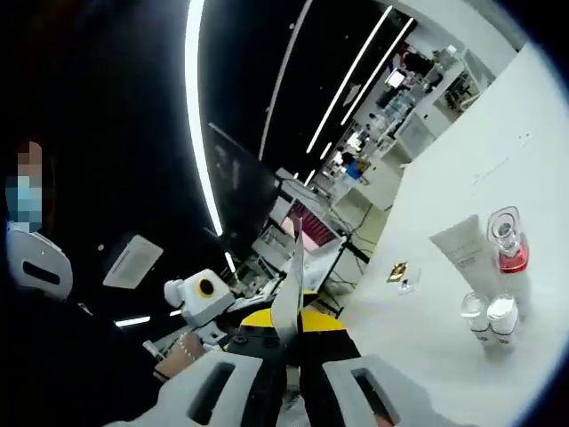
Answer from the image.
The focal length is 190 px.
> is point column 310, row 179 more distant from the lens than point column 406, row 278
Yes.
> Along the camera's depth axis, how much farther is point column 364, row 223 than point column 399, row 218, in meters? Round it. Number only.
2.8
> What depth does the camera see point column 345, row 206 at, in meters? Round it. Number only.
3.7
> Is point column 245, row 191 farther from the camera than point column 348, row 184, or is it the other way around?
point column 348, row 184
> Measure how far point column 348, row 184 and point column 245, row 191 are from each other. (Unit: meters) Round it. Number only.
2.7
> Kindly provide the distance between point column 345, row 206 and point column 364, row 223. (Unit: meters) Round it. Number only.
0.5
